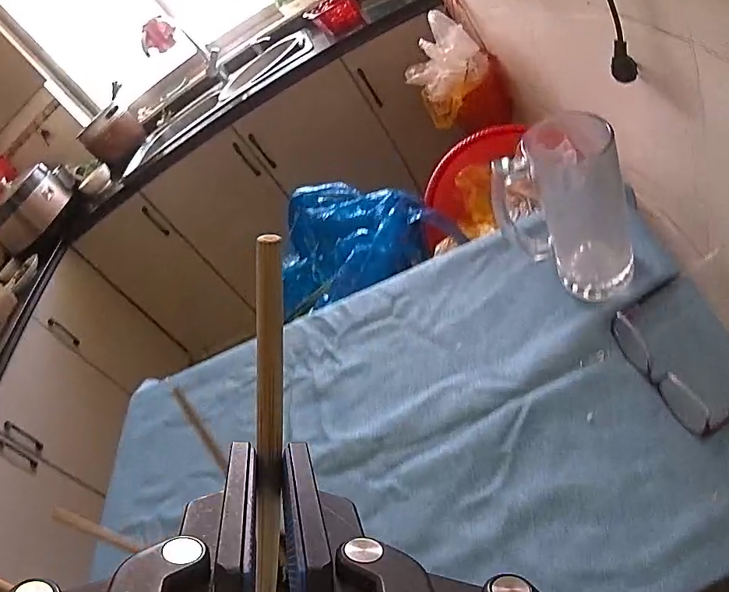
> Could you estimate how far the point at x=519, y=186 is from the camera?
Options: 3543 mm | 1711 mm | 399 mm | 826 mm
399 mm
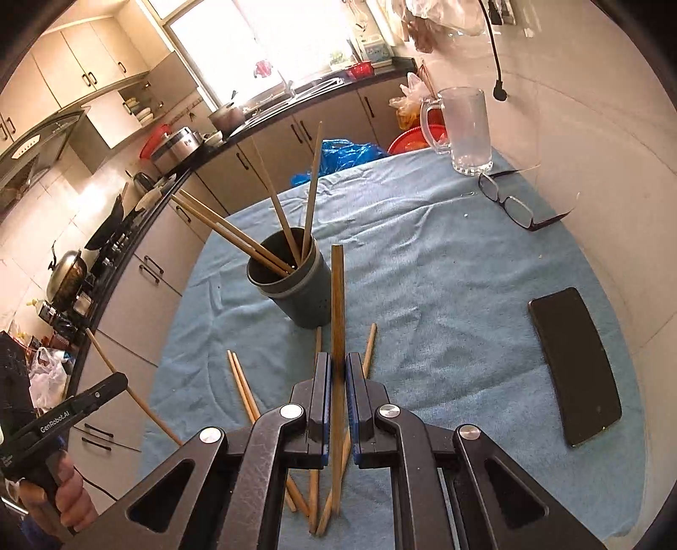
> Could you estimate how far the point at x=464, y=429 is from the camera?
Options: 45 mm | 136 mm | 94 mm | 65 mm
65 mm
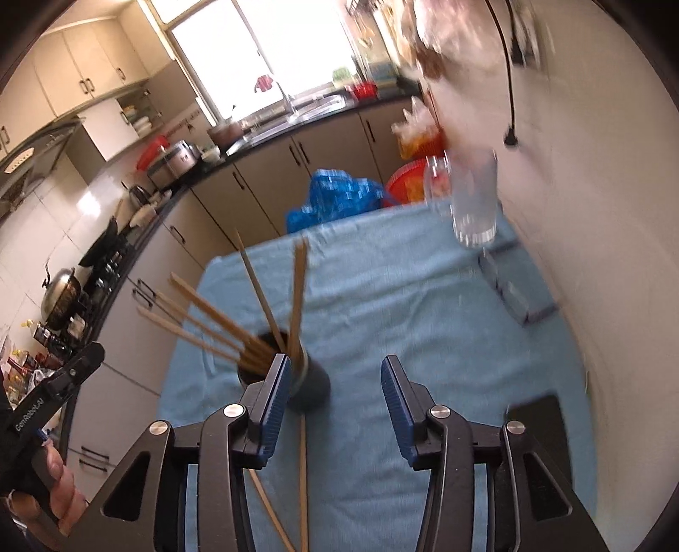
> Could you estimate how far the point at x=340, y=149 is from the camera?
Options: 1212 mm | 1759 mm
1212 mm
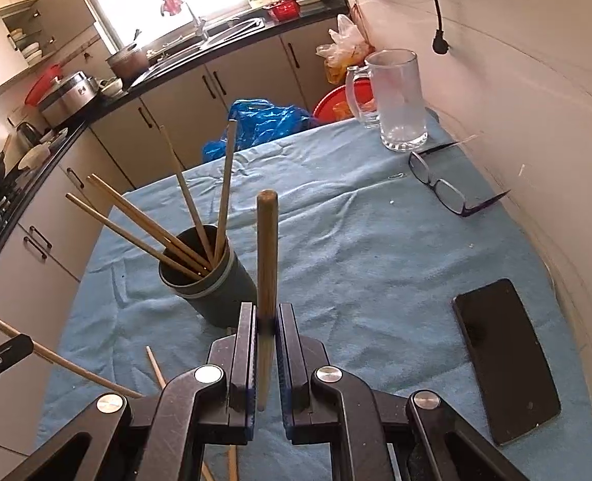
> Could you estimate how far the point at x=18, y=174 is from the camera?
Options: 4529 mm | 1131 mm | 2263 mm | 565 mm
1131 mm
